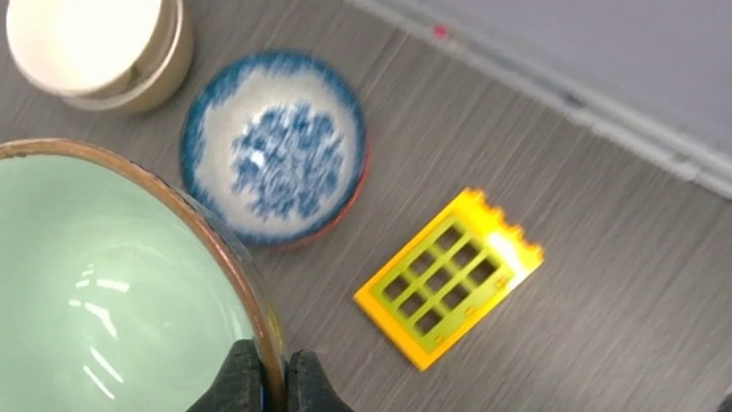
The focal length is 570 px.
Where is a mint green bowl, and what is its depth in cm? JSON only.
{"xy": [81, 301], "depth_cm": 18.0}
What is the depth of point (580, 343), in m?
0.355
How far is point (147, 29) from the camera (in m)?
0.359
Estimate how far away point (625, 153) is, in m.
0.358
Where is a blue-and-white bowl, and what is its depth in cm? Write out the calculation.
Location: (272, 138)
Edges: (210, 84), (346, 209)
Size in pixels = √((346 − 210)² + (209 − 84)²) = 185 px
Real size ≈ 11.9 cm
Depth = focal length × real size / size in pixels = 570 × 11.9 / 185 = 36.7 cm
